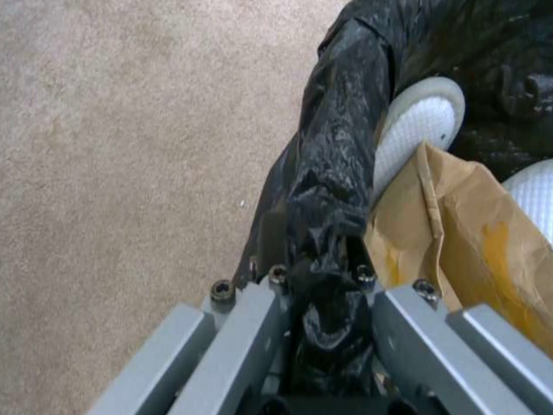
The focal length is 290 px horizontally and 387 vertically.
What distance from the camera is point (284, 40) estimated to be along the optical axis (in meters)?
0.56

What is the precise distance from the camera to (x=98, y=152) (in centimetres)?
37.9

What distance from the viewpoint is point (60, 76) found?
40.3 centimetres

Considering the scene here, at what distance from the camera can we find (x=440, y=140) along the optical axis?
0.18 meters

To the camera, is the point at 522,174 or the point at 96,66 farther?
the point at 96,66

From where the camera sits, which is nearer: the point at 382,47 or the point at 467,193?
the point at 382,47

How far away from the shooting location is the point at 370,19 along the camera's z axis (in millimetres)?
120

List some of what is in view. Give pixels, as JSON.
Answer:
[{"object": "tan paper", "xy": [483, 242]}]

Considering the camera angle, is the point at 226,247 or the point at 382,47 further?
the point at 226,247

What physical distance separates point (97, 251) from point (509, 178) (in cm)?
40.2

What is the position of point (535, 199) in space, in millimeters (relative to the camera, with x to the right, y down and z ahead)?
(162, -4, 178)

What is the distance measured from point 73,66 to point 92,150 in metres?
0.11

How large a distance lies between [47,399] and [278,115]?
1.313 feet

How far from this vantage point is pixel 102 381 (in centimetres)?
29.8

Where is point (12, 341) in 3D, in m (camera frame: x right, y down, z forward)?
(-0.267, 0.102, 0.290)

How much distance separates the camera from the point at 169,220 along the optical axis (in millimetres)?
373

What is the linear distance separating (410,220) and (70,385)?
1.107 feet

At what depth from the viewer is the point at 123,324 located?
12.59 inches
